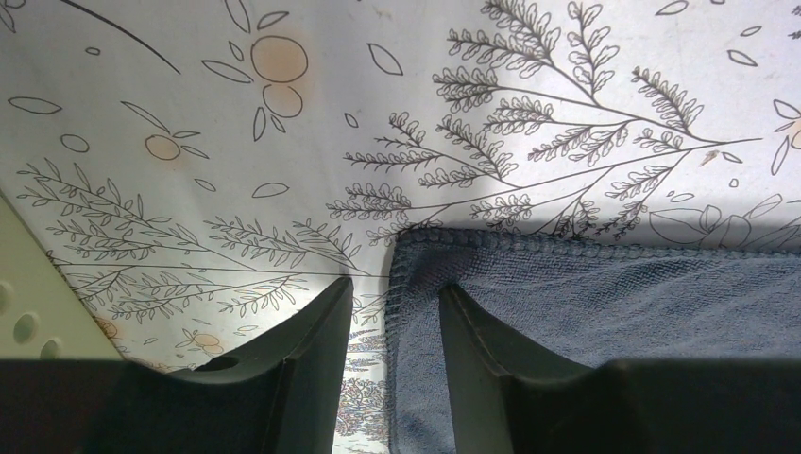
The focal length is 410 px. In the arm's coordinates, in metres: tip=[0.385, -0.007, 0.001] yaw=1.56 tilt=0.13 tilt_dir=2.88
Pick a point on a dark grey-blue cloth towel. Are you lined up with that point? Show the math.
Dark grey-blue cloth towel: at (607, 302)
Spot straight below the gripper: (395, 284)
Gap right in the image ≈ 0.082 m
Gap up in the image ≈ -0.012 m
Image right, in the arm's axes = (cos(yaw), sin(yaw)) = (cos(1.56), sin(1.56)) = (0.011, 1.000)
Image up, in the arm's axes = (-sin(yaw), cos(yaw)) = (-1.000, 0.011)
Move = gap right × image right + gap up × image up = 0.082 × (0.011, 1.000) + (-0.012) × (-1.000, 0.011) = (0.013, 0.082) m
Goal = tip + move = (0.385, -0.007) + (0.013, 0.082) = (0.398, 0.075) m
Distance to move = √(0.013² + 0.082²) = 0.083 m
Lined up (within 0.02 m)? 0.083 ≥ 0.02, so no
